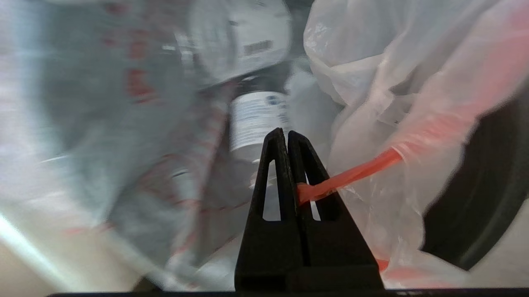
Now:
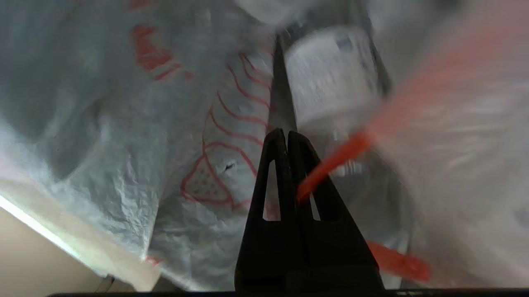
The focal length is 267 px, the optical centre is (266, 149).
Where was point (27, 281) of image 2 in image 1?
out of view
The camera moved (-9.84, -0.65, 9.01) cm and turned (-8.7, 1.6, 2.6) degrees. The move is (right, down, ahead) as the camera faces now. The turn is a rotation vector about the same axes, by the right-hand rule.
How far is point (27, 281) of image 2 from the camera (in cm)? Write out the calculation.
Match in image 1: out of view, so can't triangulate
Estimated depth ≈ 77.2 cm
